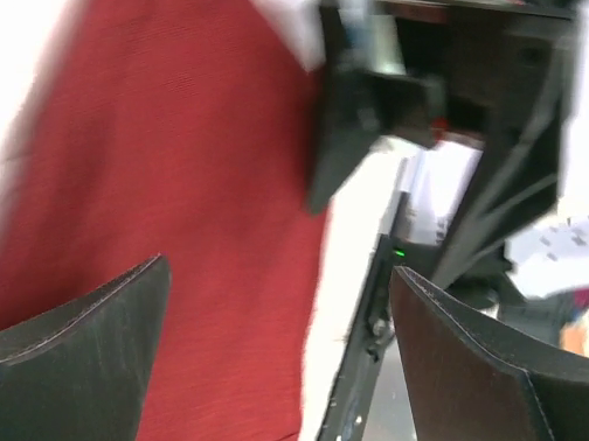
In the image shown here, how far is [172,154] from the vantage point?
18.6 centimetres

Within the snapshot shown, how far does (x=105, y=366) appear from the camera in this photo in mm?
101

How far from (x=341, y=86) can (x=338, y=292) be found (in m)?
0.20

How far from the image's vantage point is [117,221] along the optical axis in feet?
0.54

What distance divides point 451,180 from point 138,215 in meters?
0.73

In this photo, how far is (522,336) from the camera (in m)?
0.09

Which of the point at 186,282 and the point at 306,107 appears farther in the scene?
the point at 306,107

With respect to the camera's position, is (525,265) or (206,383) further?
(525,265)

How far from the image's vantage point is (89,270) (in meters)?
0.15

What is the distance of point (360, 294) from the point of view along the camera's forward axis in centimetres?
46.5

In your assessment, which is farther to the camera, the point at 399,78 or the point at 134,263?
the point at 399,78

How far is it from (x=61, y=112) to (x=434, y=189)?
733mm

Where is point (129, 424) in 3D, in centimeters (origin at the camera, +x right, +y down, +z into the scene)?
(-4.2, 5.2, 11.5)

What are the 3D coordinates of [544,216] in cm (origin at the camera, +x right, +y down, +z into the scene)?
(12.5, -0.2, 22.7)

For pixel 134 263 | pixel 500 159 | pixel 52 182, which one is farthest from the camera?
pixel 500 159

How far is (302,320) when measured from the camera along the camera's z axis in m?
0.32

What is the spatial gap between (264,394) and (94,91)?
200mm

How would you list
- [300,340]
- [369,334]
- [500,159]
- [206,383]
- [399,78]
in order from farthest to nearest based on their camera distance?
[369,334] > [300,340] > [399,78] > [206,383] > [500,159]

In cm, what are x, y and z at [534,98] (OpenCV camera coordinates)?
(9.4, -4.8, 17.8)

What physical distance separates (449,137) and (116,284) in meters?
0.21

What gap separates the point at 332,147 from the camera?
0.892 feet

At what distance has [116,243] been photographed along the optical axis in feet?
0.54

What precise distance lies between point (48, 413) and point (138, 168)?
10.7 centimetres
